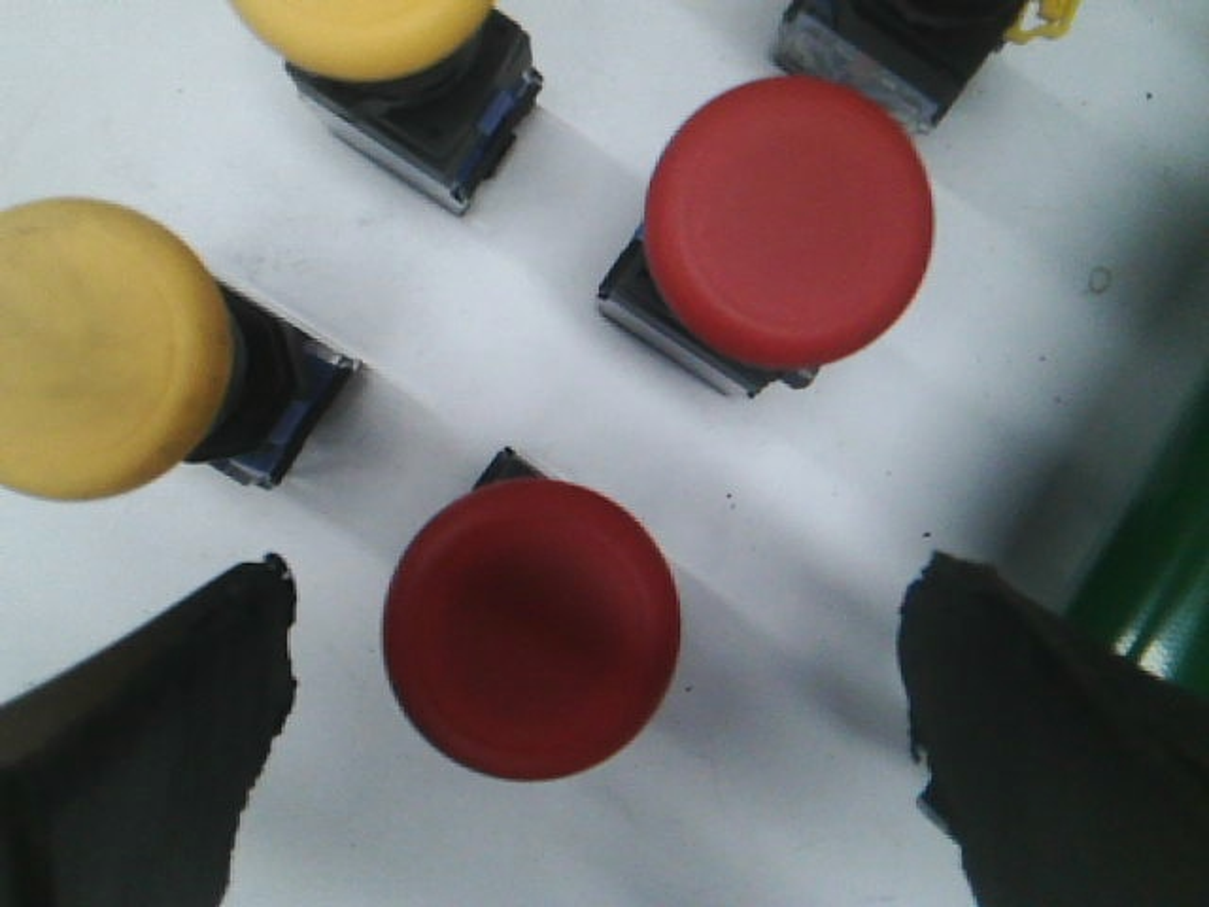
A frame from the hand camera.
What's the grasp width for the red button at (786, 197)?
38 millimeters
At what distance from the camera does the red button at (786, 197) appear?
120 millimeters
